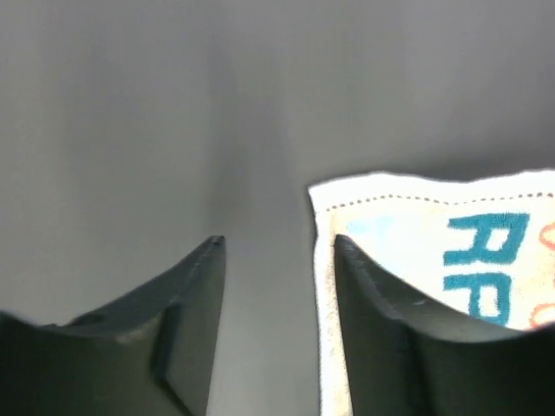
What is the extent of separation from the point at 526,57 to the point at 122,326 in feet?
0.842

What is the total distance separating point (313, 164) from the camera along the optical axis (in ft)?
0.633

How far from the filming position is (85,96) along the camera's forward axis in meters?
0.159

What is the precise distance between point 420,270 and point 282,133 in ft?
0.350

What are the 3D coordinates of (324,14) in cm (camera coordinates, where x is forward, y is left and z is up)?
(18.6, -2.3, 9.2)

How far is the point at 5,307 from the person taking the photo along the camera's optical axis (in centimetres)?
15.9

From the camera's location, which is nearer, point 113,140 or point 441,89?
point 113,140

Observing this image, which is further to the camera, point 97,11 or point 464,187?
point 464,187

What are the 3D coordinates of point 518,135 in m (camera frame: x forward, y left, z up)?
(0.231, -0.141, 0.043)

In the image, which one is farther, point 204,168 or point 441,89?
point 441,89

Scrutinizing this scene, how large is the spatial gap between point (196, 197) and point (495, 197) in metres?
0.161

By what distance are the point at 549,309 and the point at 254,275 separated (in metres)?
0.180

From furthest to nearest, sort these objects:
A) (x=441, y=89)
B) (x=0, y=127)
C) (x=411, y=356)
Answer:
(x=441, y=89), (x=0, y=127), (x=411, y=356)

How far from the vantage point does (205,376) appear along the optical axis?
4.54 inches

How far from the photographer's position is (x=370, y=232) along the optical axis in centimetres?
20.6

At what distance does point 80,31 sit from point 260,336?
0.512 ft

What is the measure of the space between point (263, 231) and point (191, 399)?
3.90 inches

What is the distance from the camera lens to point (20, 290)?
160 mm

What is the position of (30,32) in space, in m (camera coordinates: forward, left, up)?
(0.150, 0.096, 0.068)

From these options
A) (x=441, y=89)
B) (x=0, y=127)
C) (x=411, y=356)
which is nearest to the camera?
(x=411, y=356)

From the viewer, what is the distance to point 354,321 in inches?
4.30

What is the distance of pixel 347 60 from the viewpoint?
19.2cm

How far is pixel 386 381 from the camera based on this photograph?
0.077 metres
